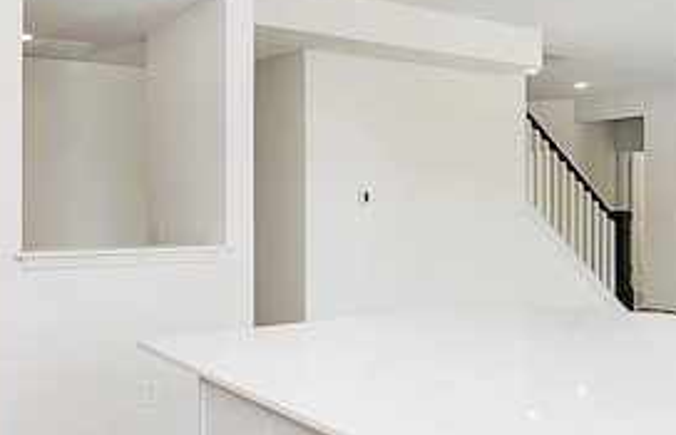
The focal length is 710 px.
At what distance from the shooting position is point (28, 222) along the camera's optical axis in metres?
4.41

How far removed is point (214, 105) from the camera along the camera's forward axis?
11.8 feet

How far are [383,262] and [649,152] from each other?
5113mm

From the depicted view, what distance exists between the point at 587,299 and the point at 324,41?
382 centimetres

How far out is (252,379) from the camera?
1649 mm

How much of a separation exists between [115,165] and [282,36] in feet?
4.84

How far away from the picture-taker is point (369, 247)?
5.40m

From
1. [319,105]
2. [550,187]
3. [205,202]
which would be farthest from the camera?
[550,187]

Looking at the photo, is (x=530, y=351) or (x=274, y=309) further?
(x=274, y=309)

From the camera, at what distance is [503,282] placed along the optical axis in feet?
20.9

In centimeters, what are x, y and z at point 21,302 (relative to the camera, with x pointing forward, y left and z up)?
(290, 139, -37)

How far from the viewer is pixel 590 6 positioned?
5.26 metres

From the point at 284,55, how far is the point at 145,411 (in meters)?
2.87

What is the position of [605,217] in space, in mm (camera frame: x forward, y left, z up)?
(7781, -2625, 19)

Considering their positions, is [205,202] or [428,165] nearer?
[205,202]

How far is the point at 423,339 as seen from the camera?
218 cm

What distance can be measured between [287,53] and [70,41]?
1577 mm

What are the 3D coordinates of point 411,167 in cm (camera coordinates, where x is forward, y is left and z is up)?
(567, -52, 40)

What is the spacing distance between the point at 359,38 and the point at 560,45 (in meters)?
2.43

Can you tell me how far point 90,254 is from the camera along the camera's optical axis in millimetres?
3094

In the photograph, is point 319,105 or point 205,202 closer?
point 205,202

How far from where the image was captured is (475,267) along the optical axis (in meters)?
6.15

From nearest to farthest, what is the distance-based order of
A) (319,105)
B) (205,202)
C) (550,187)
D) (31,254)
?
(31,254) < (205,202) < (319,105) < (550,187)
